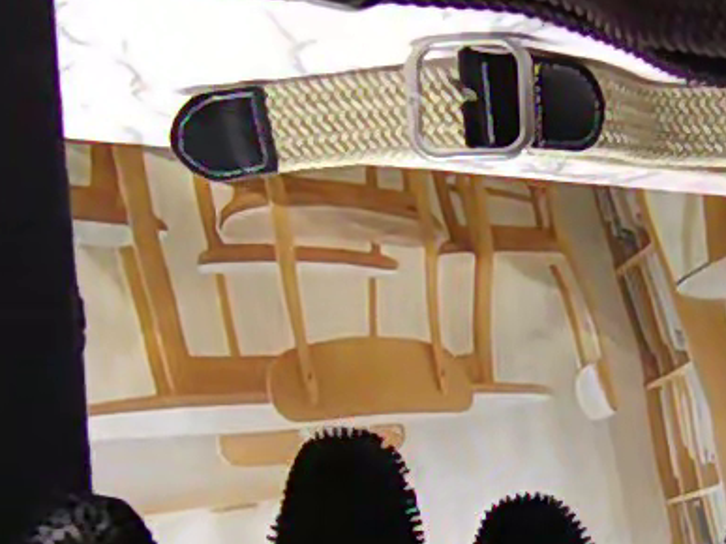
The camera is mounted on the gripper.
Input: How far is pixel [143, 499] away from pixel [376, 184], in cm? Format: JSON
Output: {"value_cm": 28.5}
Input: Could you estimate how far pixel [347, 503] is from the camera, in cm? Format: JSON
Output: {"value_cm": 11.6}
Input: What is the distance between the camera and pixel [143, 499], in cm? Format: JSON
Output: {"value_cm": 62.9}
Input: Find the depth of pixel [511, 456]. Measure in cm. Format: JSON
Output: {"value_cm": 80.2}
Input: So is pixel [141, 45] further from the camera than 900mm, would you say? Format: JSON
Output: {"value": false}
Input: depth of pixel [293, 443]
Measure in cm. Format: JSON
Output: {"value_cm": 69.3}
